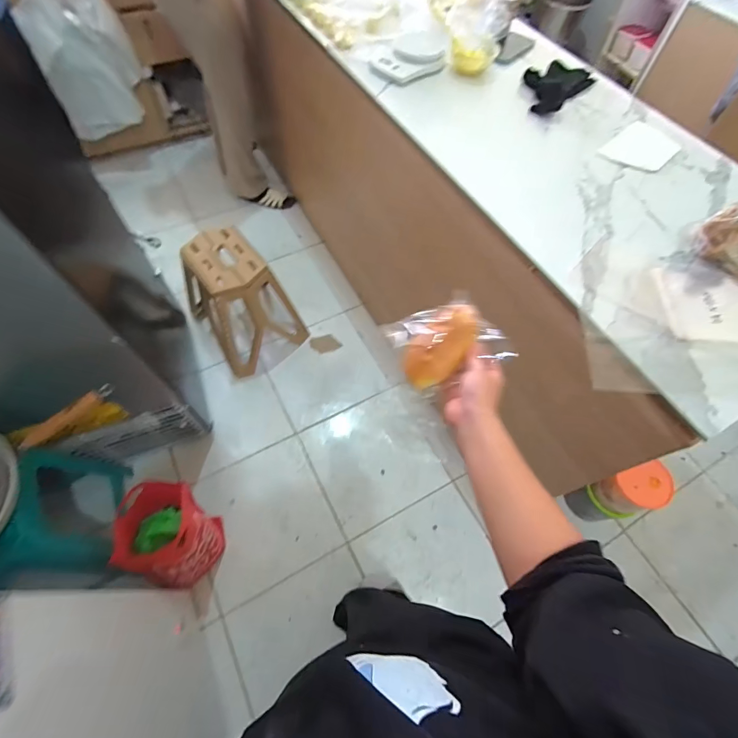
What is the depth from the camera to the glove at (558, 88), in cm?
92.5
